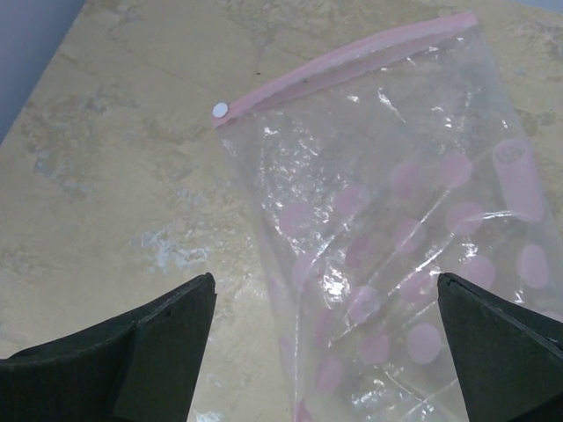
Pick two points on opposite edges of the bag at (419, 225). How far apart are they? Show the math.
Real size ≈ 23.3 cm
Edge pixels: (265, 267), (541, 193)
Size in pixels = √((541 − 265)² + (267 − 193)²) = 286 px
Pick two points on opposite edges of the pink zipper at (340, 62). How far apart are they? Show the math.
Real size ≈ 2.9 cm
Edge pixels: (335, 49), (347, 79)
Size in pixels = √((347 − 335)² + (79 − 49)²) = 32 px
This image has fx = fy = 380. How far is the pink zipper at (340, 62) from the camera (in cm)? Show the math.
Distance = focal length × real size ÷ size in pixels = 380 × 2.9 ÷ 32 = 34.4 cm
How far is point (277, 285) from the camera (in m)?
0.33
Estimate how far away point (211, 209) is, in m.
0.35
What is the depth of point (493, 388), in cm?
9.7
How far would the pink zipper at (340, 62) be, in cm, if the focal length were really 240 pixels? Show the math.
Distance = focal length × real size ÷ size in pixels = 240 × 2.9 ÷ 32 = 21.8 cm
